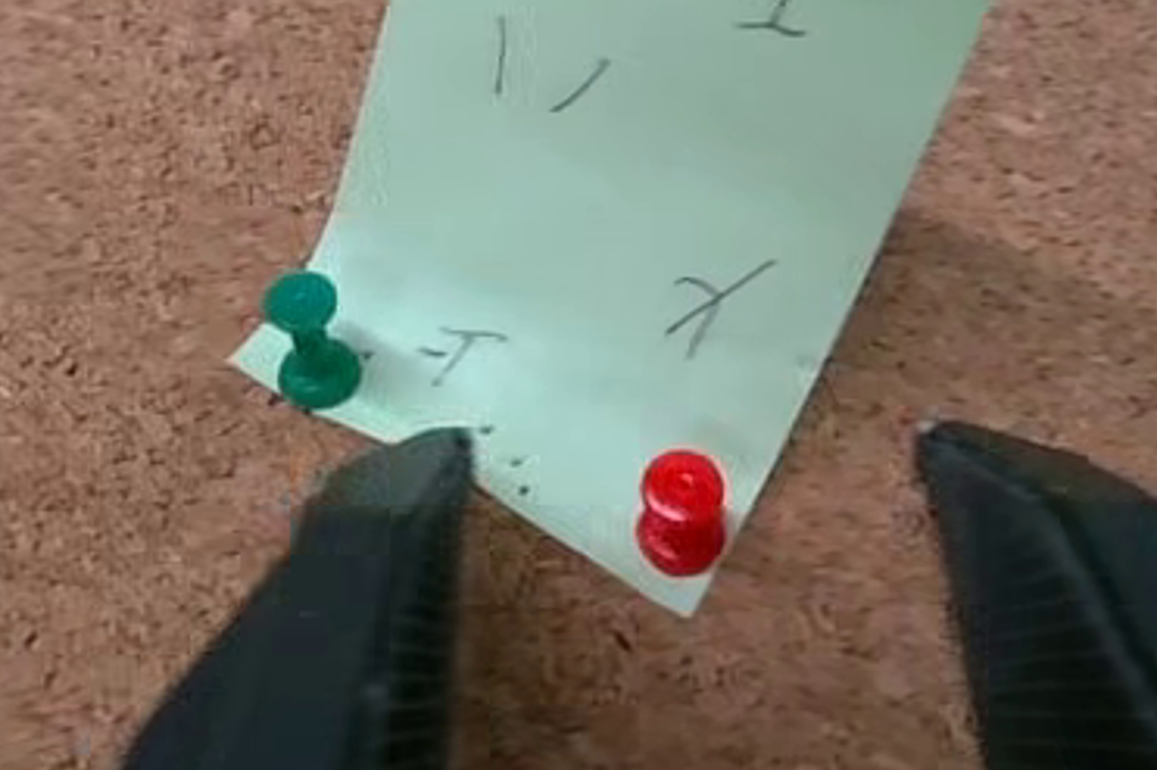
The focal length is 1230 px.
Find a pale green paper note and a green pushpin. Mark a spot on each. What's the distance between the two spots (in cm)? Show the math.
Pale green paper note: at (684, 135), depth ≈ 11.3 cm
Green pushpin: at (313, 341), depth ≈ 11.2 cm
Offset across the image ≈ 3.9 cm
Depth offset = 11.3 - 11.2 = 0.1 cm
Straight-line distance = sqrt(offset across the image^2 + depth offset^2) = sqrt(3.9^2 + 0.1^2) = 3.9 cm
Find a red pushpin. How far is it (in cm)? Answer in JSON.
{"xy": [678, 509], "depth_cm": 10.2}
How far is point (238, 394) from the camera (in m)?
0.117
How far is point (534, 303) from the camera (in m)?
0.123
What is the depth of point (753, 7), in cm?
10.5
